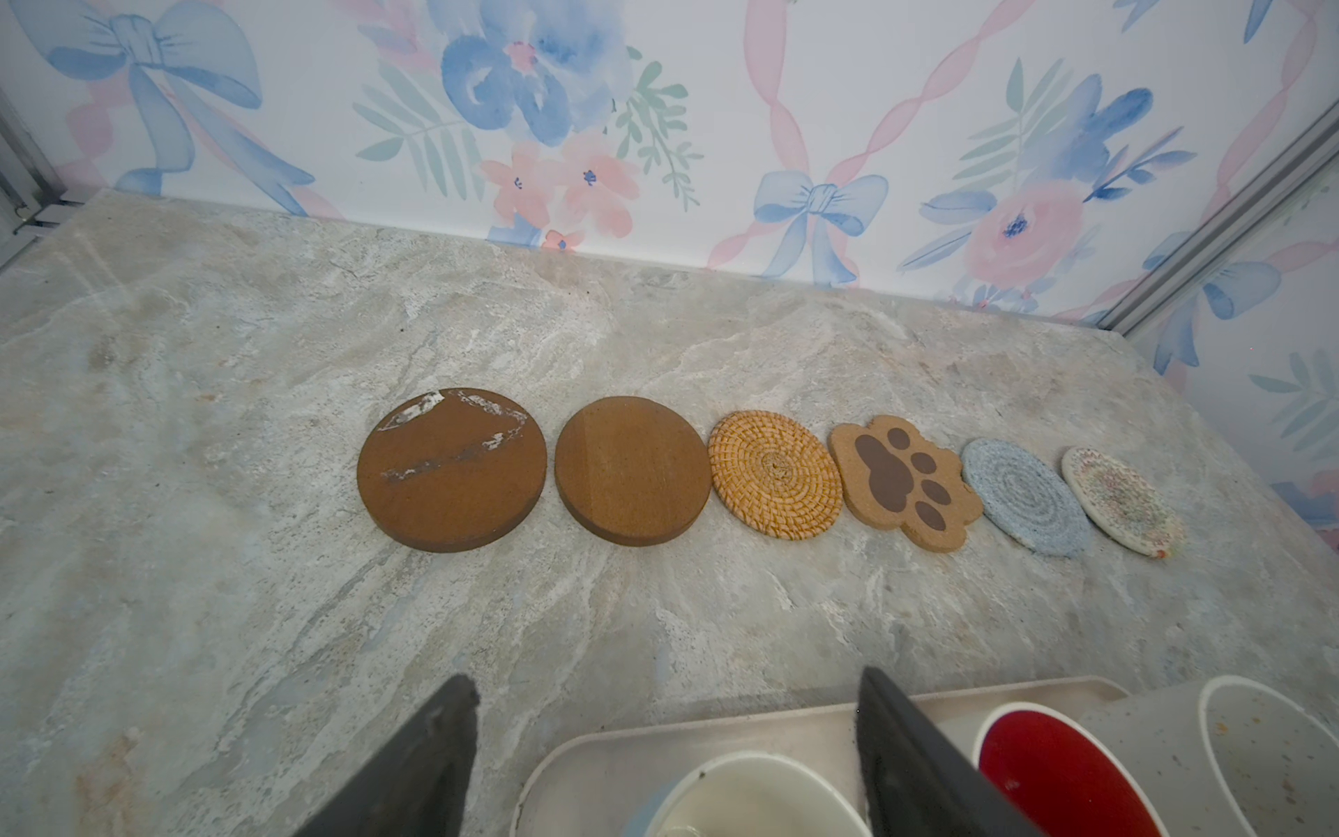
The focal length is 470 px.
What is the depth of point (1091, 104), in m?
0.459
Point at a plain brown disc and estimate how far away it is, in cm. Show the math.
Pixel: (630, 457)
Opposite edges: (560, 435), (703, 507)
Apparent span = √((703 - 560)² + (507 - 435)²) = 160 px
Real span ≈ 10.7 cm
Depth = focal length · real span / apparent span = 470 · 10.7 / 160 = 31.4 cm
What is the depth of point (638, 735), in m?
0.225
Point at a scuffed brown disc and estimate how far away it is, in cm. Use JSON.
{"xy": [453, 460], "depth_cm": 29.1}
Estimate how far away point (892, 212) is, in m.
0.517
